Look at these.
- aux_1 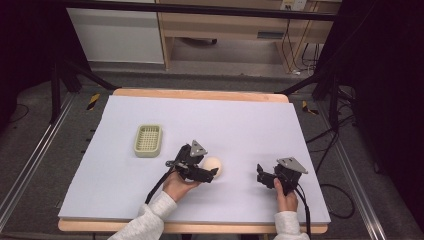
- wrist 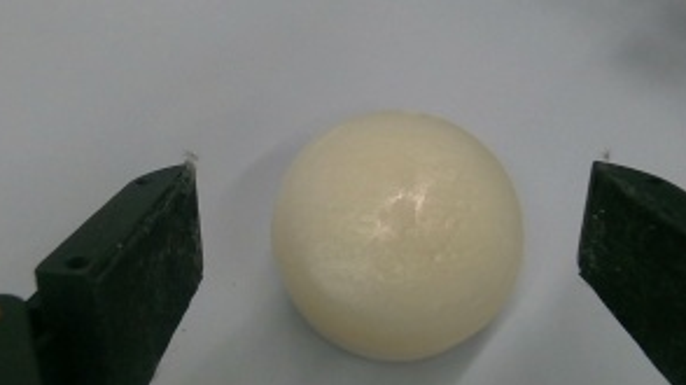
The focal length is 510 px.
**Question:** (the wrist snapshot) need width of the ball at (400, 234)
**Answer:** 6.4 cm

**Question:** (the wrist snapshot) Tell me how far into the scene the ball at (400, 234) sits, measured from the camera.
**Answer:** 12.2 cm

